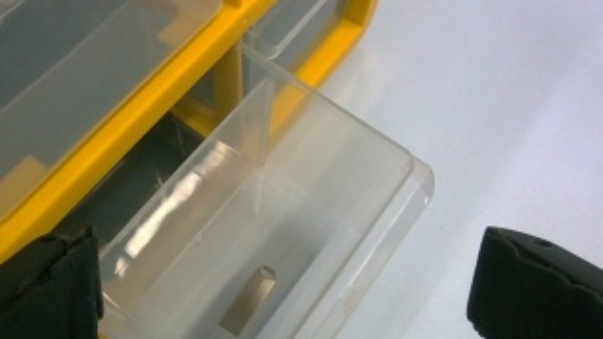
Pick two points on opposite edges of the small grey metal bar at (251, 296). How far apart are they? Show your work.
Actual size ≈ 4.1 cm
Edge pixels: (227, 331), (269, 271)
Size in the image = √((269 - 227)² + (331 - 271)²) = 73 px
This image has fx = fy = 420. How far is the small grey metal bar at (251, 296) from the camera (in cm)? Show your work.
Depth = focal length · actual size / size in the image = 420 · 4.1 / 73 = 23.6 cm
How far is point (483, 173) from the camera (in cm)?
26.6
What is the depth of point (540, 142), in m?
0.274
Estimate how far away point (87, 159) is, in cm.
13.6
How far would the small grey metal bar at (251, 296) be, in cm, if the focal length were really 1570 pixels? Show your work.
Depth = focal length · actual size / size in the image = 1570 · 4.1 / 73 = 88.2 cm
